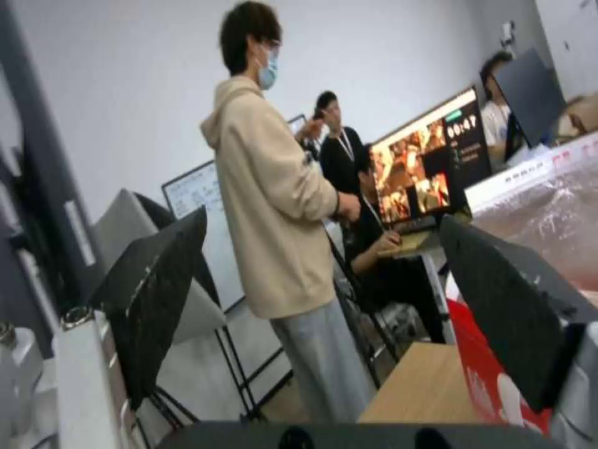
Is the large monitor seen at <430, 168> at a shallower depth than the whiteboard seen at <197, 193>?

yes

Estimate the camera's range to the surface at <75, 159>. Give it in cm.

234.5cm

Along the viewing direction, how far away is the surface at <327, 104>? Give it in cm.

253.4cm

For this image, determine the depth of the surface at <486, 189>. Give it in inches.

20.0in

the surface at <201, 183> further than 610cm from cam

no

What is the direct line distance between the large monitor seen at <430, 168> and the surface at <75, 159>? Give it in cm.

256.0cm

